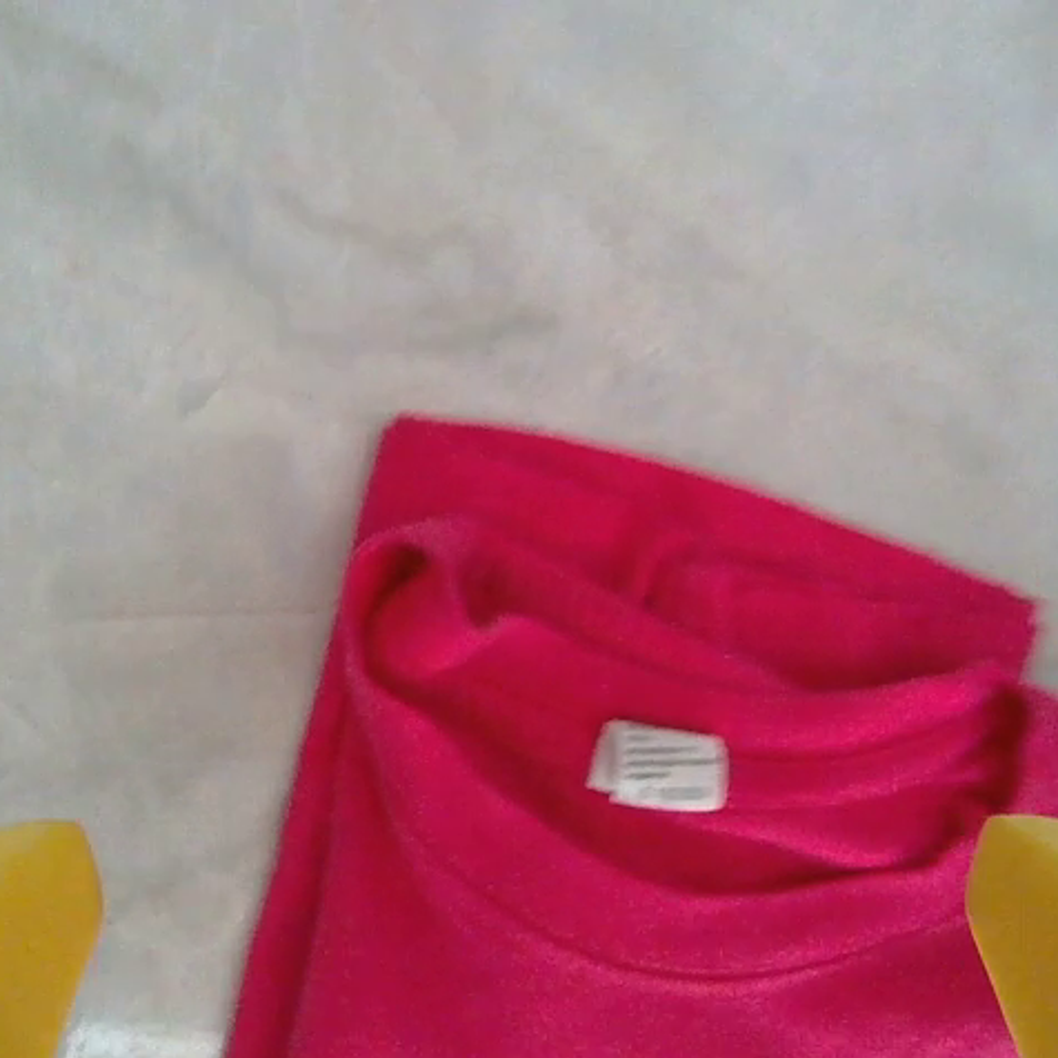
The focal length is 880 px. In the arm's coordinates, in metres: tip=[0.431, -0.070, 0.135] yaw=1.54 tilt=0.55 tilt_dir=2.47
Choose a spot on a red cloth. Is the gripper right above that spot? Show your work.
Red cloth: pixel (472, 910)
Where the gripper would land: (381, 705)
Gap right in the picture ≈ 0.022 m
Gap up in the picture ≈ -0.050 m
Picture right, in the arm's axes = (cos(yaw), sin(yaw)) = (cos(1.54), sin(1.54)) = (0.031, 1.000)
Picture up, in the arm's axes = (-sin(yaw), cos(yaw)) = (-1.000, 0.031)
Move = gap right * picture right + gap up * picture up = 0.022 * (0.031, 1.000) + (-0.050) * (-1.000, 0.031) = (0.051, 0.020) m
Target = tip + move = (0.431, -0.070) + (0.051, 0.020) = (0.482, -0.050) m
Length of the move = sqrt(0.051^2 + 0.020^2) = 0.055 m
Lined up (within 0.02 m)? 0.055 >= 0.02, so no
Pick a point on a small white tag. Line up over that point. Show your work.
Small white tag: pixel (659, 767)
Where the gripper would land: (381, 705)
Gap right in the picture ≈ 0.063 m
Gap up in the picture ≈ -0.019 m
Picture right, in the arm's axes = (cos(yaw), sin(yaw)) = (cos(1.54), sin(1.54)) = (0.031, 1.000)
Picture up, in the arm's axes = (-sin(yaw), cos(yaw)) = (-1.000, 0.031)
Move = gap right * picture right + gap up * picture up = 0.063 * (0.031, 1.000) + (-0.019) * (-1.000, 0.031) = (0.021, 0.062) m
Target = tip + move = (0.431, -0.070) + (0.021, 0.062) = (0.452, -0.008) m
Length of the move = sqrt(0.021^2 + 0.062^2) = 0.065 m
Lined up to begin with (within 0.02 m)? 0.065 >= 0.02, so no
